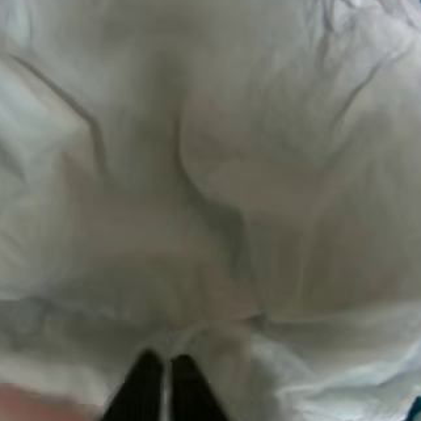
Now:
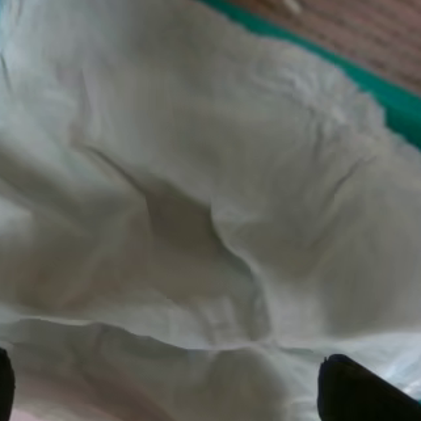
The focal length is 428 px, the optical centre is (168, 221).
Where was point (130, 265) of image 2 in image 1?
[68, 214]
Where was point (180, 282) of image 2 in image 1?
[136, 236]
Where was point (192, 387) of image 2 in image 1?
hidden
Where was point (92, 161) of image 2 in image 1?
[14, 73]
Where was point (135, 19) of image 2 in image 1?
out of view
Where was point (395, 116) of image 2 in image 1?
out of view
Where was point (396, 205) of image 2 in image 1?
out of view
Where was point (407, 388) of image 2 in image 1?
out of view
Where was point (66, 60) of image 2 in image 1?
out of view
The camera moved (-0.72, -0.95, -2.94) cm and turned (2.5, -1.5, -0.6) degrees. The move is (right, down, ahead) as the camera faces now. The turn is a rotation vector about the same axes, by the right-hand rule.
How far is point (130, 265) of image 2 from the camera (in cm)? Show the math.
Match in image 1: (68, 214)
Lens distortion: small
With the camera's turn undone = (68, 214) rotated by (-2.5, 1.5, 0.6) degrees = (80, 232)
Parallax in x = 80 - 130 = -50 px
Pixels from centre = 80 - 168 = -88 px
Depth = (focal length · move right - pixels from centre · move ahead) / parallax = (428 · (-0.72) - (-88) · (-2.94)) / (-50) = (-308.16 - 258.72) / (-50) = -566.88 / (-50) = 11.3 cm
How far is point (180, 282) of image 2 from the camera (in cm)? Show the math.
Match in image 1: (136, 236)
Lens distortion: small
With the camera's turn undone = (136, 236) rotated by (-2.5, 1.5, 0.6) degrees = (147, 254)
Parallax in x = 147 - 180 = -33 px
Pixels from centre = 147 - 168 = -21 px
Depth = (focal length · move right - pixels from centre · move ahead) / parallax = (428 · (-0.72) - (-21) · (-2.94)) / (-33) = (-308.16 - 61.74) / (-33) = -369.9 / (-33) = 11.2 cm
